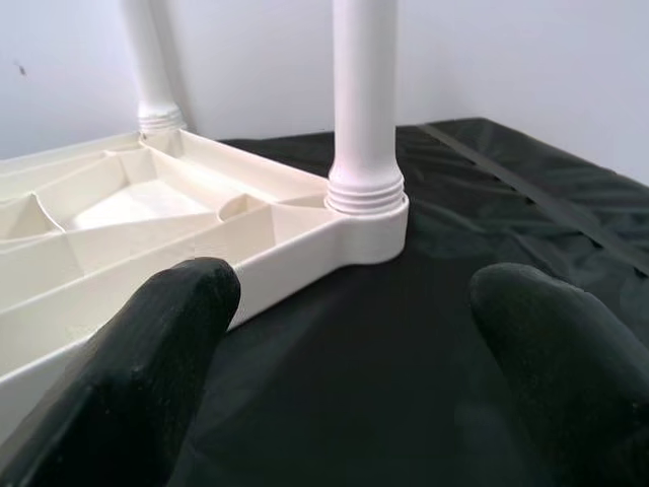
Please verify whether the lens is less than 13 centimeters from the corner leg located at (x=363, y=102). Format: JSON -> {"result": false}
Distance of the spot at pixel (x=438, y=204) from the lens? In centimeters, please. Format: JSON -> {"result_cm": 32.5}
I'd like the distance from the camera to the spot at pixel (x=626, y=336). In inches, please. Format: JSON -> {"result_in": 2.5}
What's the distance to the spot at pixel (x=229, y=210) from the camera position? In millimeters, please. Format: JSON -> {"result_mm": 287}
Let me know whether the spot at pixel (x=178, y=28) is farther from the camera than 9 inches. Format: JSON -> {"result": true}
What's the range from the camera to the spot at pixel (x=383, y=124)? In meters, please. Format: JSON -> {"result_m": 0.239}
